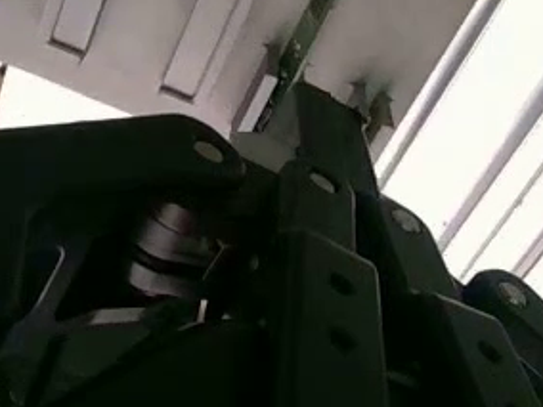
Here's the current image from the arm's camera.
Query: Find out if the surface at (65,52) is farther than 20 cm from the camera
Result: yep
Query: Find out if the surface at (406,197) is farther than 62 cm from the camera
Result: nope
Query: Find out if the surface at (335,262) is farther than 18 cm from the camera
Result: nope
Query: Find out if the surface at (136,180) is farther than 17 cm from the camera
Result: nope
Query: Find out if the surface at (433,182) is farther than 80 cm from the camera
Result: nope
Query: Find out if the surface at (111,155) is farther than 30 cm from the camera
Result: nope
